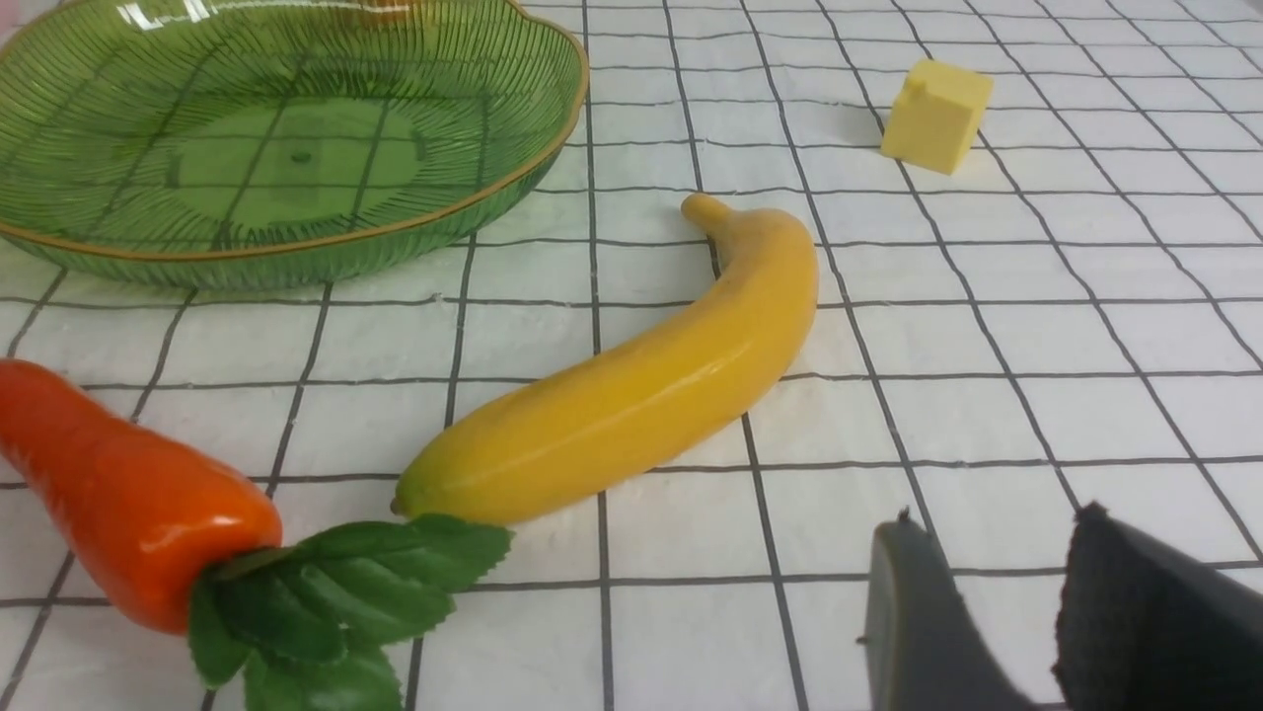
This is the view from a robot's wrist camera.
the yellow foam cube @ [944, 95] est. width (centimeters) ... 4
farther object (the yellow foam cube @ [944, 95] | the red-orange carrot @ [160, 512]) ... yellow foam cube
